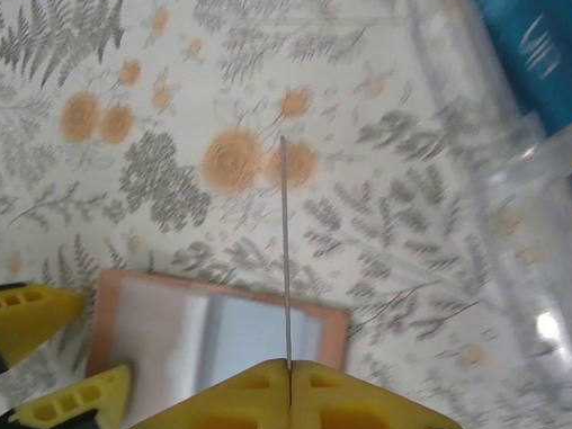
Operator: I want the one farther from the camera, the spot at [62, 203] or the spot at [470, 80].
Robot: the spot at [62, 203]
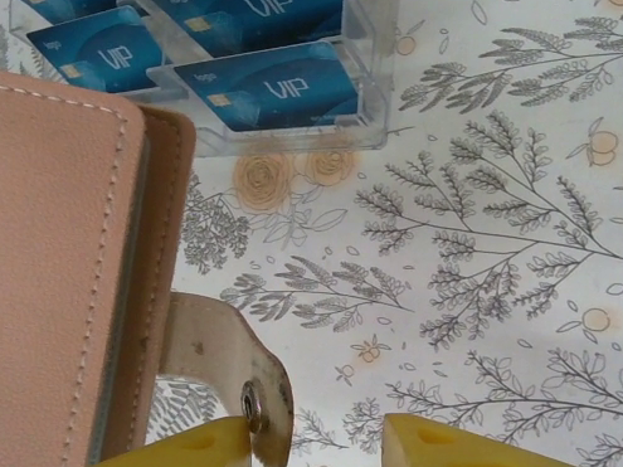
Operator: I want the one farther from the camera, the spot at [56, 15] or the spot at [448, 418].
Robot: the spot at [56, 15]
